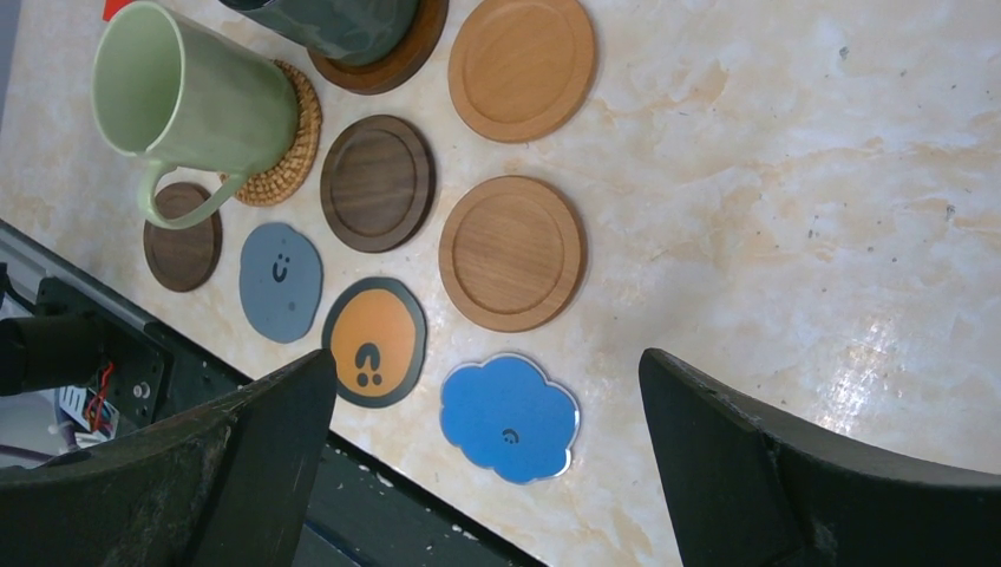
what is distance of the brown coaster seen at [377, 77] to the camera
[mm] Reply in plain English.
That's 328 millimetres.
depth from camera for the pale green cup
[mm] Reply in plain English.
The depth is 285 millimetres.
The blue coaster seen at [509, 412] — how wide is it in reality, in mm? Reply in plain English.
Best guess: 87 millimetres.
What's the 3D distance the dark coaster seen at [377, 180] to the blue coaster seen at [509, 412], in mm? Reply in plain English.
I get 170 millimetres.
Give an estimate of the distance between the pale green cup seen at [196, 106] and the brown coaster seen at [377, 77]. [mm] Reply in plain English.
Roughly 107 millimetres.
